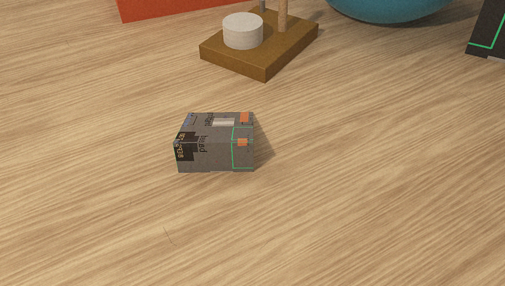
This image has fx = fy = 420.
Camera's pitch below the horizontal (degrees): 44
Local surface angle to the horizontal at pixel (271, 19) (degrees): 0
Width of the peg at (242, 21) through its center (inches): 1.2
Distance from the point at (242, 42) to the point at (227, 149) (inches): 4.3
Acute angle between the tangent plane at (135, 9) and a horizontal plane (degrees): 90
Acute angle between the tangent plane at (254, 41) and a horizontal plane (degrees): 90
